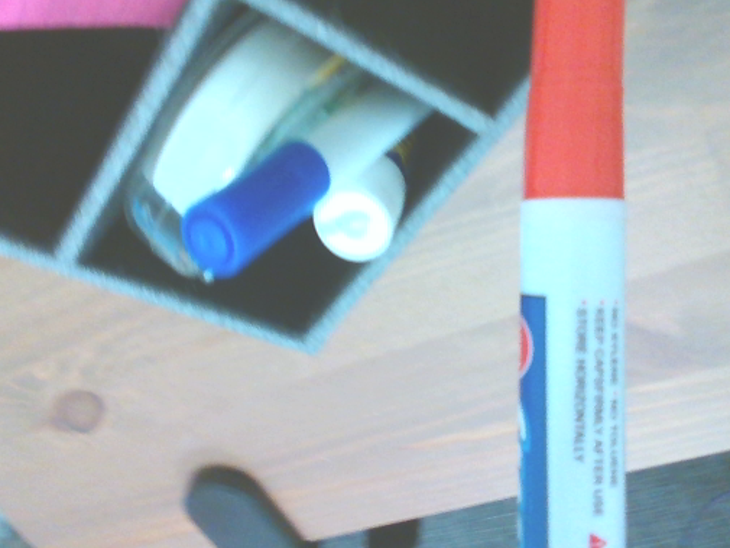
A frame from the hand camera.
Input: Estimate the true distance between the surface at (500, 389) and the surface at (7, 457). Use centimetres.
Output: About 23 cm, straight-line.
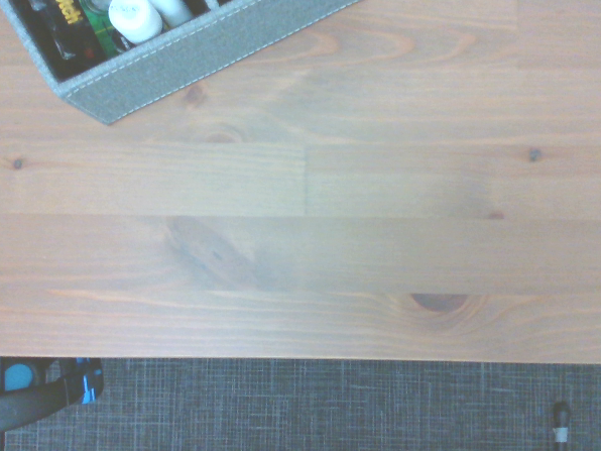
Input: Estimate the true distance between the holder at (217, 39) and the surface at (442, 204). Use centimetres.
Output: About 16 cm, straight-line.
